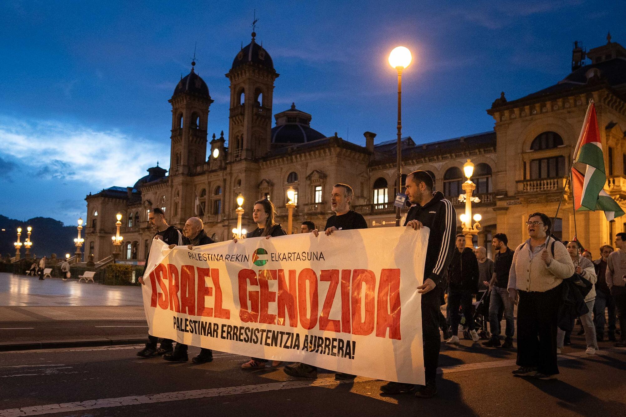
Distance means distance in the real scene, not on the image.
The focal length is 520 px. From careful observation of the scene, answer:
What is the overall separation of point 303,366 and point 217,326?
138 cm

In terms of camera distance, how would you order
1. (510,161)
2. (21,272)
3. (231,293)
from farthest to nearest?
(21,272) → (510,161) → (231,293)

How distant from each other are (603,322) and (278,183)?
3870 centimetres

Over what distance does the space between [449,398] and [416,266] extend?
1310 mm

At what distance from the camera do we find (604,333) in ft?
41.0

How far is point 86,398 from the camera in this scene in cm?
471

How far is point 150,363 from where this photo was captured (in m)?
6.61

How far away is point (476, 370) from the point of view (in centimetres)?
657

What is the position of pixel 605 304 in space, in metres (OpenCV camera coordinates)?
(6.17, 2.04, 10.94)

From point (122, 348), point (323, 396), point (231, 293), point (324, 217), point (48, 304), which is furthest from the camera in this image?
point (324, 217)

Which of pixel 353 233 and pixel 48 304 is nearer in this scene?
pixel 353 233

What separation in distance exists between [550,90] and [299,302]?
3163 cm

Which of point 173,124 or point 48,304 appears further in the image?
point 173,124

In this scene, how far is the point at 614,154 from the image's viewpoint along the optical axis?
30.0 m

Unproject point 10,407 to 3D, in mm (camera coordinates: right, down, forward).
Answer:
(-2546, 1671, 4355)

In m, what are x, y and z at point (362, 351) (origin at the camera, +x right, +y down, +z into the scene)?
(0.50, 1.43, 5.18)

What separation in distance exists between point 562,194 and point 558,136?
25364 millimetres

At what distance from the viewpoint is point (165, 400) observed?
4.66 metres

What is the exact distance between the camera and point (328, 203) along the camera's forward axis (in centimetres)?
4250

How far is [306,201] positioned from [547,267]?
38959mm

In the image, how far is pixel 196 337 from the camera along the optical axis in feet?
22.3

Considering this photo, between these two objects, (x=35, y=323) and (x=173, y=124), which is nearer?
(x=35, y=323)

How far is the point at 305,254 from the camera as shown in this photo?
19.7 feet
